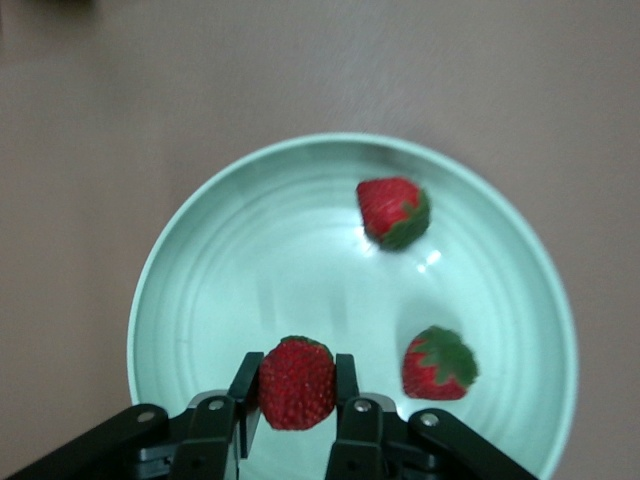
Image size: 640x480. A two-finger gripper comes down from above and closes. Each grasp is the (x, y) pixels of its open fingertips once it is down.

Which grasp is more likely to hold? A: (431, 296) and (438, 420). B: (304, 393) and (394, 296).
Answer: A

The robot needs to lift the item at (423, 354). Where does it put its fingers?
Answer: [[378, 390], [482, 325]]

